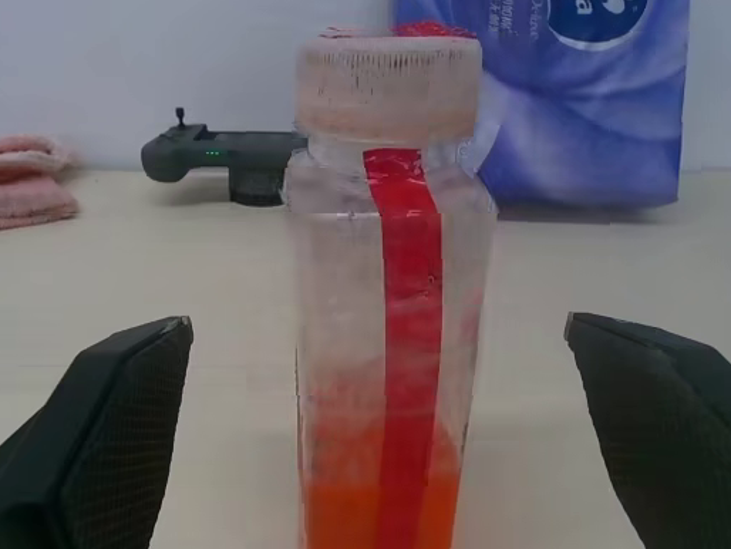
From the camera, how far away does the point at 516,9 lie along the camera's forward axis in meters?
0.448

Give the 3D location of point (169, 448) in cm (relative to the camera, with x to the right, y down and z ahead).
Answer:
(-3.1, 2.8, 8.7)

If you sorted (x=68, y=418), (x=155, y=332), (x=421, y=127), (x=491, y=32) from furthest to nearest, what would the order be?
(x=491, y=32) → (x=421, y=127) → (x=155, y=332) → (x=68, y=418)

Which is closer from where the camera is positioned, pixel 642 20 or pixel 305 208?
pixel 305 208

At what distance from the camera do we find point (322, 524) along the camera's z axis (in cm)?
13.9

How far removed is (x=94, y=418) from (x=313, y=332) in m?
0.059

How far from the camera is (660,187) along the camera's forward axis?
1.491ft

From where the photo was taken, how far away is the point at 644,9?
451 mm

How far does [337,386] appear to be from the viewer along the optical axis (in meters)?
0.122

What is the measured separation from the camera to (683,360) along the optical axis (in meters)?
0.077

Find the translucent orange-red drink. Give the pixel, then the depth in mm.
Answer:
(377, 544), 140 mm

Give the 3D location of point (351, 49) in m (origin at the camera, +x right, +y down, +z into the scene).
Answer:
(-0.003, -0.043, 0.109)

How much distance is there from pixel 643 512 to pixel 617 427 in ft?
0.041

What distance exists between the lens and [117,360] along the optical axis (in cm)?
7.3

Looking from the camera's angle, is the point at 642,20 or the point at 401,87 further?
the point at 642,20

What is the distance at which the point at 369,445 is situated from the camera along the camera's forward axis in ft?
0.417

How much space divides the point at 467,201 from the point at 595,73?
39.8cm

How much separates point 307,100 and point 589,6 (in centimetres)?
42.0
